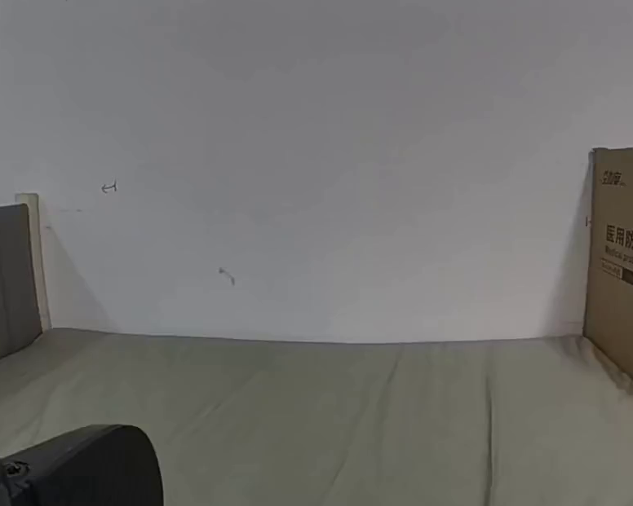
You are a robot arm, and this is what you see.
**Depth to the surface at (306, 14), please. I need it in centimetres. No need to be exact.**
Roughly 104 cm from the viewpoint.

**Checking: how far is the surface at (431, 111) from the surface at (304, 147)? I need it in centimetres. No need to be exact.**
Straight line: 32 cm.

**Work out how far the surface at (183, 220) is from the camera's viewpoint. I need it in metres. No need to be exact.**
Estimated at 1.16 m.

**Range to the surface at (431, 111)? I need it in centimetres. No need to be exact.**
Looks like 104 cm.

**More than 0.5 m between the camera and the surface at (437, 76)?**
yep

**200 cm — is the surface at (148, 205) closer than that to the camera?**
yep

